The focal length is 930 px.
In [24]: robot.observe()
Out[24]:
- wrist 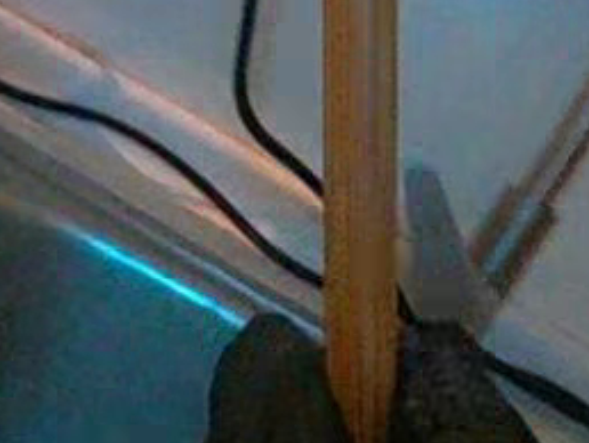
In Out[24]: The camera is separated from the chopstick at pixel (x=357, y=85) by 88 mm.
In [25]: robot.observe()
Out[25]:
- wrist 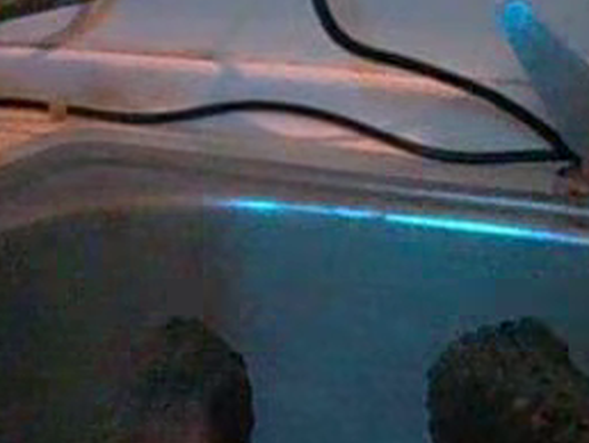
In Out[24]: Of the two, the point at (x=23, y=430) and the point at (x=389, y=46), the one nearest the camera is the point at (x=389, y=46).
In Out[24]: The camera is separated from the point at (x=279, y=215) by 439 mm.
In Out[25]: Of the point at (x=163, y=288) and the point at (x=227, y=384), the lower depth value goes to the point at (x=227, y=384).
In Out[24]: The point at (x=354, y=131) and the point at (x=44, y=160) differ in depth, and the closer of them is the point at (x=354, y=131).
